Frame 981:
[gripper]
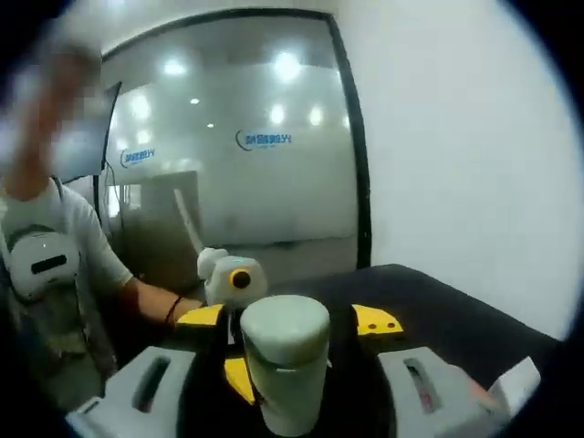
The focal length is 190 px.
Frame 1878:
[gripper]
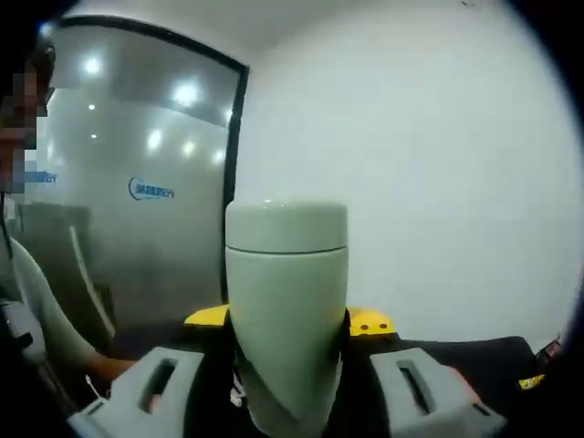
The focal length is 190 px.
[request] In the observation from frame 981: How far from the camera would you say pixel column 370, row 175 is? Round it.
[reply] 31 inches from the camera.
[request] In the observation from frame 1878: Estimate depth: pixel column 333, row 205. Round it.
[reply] 3 inches.
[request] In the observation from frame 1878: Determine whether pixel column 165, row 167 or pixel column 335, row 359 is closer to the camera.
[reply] Pixel column 335, row 359, I think.
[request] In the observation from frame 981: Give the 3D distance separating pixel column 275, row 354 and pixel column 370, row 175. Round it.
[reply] About 33 inches.
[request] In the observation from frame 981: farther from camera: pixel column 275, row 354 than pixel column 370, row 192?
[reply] no
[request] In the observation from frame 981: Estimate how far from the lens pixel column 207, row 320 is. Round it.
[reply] The camera is 3 inches from pixel column 207, row 320.
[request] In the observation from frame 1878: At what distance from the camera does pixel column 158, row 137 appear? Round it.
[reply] 28 inches.
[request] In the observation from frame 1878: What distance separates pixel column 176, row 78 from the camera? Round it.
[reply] Its depth is about 28 inches.
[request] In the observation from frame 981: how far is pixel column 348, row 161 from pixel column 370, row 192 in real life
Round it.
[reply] Roughly 7 inches in a straight line.
